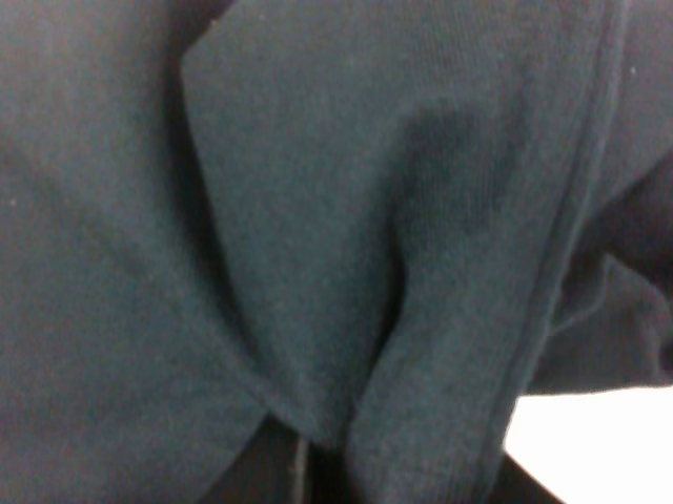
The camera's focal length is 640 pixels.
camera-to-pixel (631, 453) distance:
27.6 cm
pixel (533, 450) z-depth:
26.4 cm
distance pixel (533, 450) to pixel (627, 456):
4.5 cm
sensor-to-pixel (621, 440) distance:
27.4 cm
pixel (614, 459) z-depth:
27.5 cm
